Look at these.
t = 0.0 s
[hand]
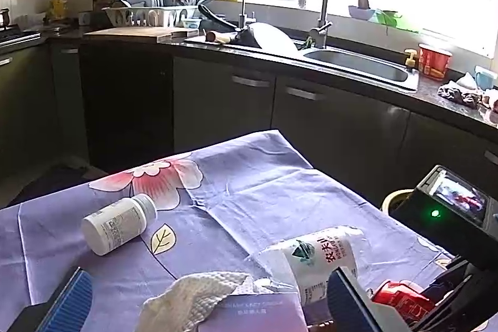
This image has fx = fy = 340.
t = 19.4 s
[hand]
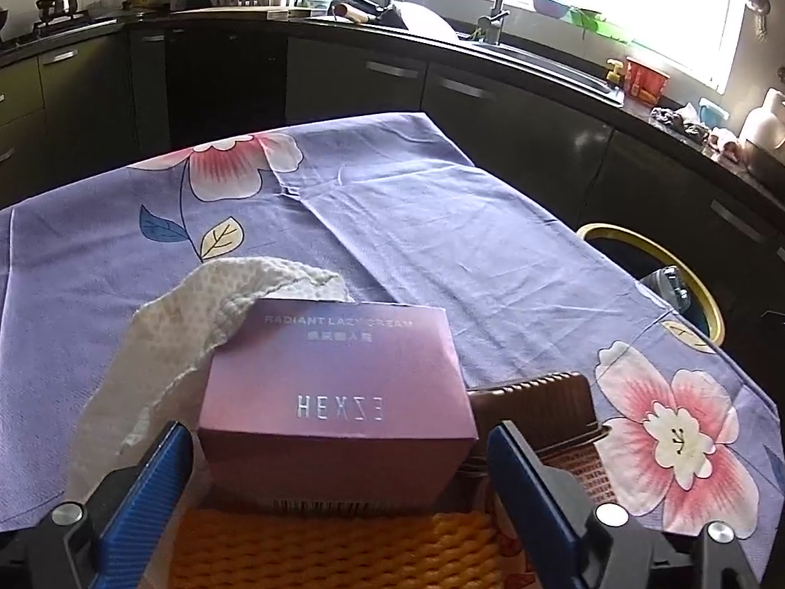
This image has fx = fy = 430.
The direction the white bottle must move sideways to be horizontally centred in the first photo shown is right.
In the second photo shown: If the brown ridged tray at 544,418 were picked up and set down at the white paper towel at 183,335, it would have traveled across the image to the left.
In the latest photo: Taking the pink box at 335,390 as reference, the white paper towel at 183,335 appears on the left side in the photo.
